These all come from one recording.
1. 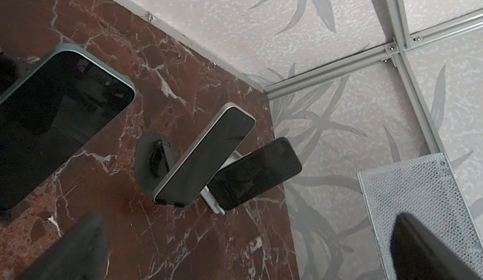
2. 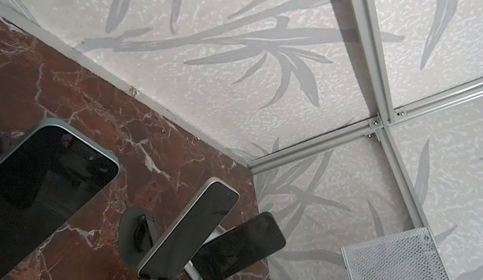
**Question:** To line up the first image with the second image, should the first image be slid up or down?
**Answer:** Down

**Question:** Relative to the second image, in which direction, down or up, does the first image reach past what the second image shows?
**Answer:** Down

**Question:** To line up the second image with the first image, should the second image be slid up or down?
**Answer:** Up

